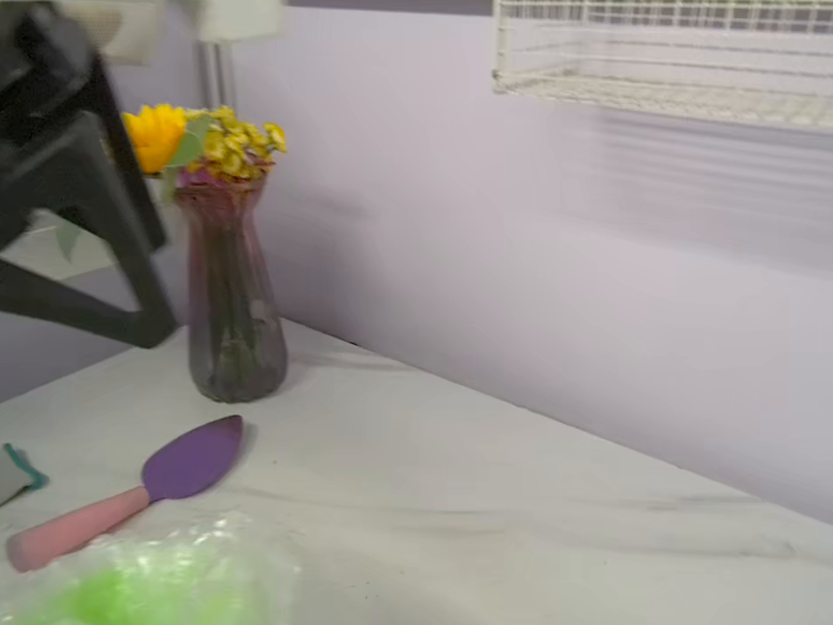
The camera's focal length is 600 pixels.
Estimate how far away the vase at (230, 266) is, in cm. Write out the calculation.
Physical size ~ 21.8 cm
Edges: (223, 178), (241, 401)
Apparent size = sqrt((241 - 223)**2 + (401 - 178)**2) = 224 px
Distance = focal length * physical size / apparent size = 600 * 21.8 / 224 = 58.4 cm
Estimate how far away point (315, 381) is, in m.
0.699
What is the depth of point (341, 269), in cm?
77.8
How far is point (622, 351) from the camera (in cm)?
60.0
